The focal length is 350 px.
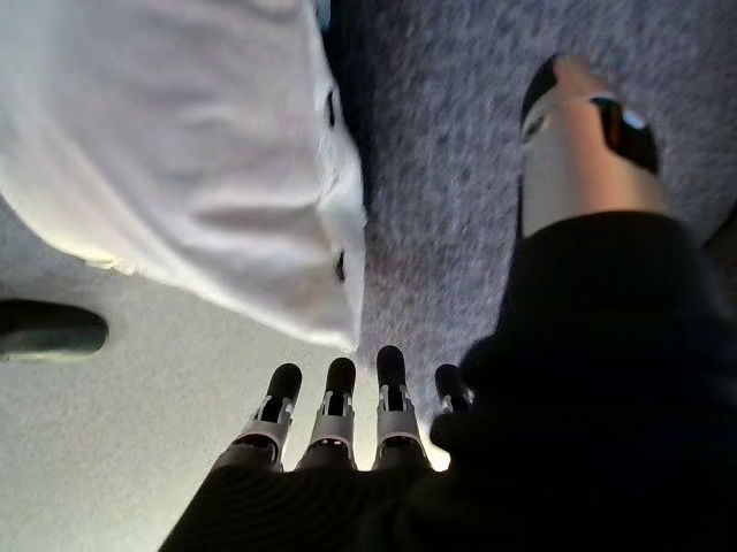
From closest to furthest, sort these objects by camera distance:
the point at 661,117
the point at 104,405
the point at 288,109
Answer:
1. the point at 288,109
2. the point at 661,117
3. the point at 104,405

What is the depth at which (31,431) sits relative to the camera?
0.389 meters

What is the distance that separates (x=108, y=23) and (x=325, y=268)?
125 millimetres

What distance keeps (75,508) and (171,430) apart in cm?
13.8

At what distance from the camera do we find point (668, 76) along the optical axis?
0.210 metres

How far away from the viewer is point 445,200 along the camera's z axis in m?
0.183

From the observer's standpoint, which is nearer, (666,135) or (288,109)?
(288,109)

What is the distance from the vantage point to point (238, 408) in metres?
0.514

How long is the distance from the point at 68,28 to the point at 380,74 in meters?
0.128

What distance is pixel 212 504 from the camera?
0.071 meters

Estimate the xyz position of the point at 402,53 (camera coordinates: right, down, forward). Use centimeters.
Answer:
(1.8, -11.0, 17.0)

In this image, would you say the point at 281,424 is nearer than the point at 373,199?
Yes

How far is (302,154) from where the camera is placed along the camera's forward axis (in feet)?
0.525

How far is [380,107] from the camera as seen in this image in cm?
18.5

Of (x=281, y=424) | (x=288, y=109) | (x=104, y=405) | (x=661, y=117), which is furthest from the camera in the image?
(x=104, y=405)

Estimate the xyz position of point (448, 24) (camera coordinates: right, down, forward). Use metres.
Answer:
(0.037, -0.115, 0.158)

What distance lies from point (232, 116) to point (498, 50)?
0.389 feet

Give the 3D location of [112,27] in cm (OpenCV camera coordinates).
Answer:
(-9.3, -9.4, 13.0)

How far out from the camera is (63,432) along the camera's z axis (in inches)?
16.01

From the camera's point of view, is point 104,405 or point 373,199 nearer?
point 373,199

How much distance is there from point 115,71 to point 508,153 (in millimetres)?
168

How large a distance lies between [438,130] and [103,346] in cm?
43.1

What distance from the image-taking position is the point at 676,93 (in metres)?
0.219
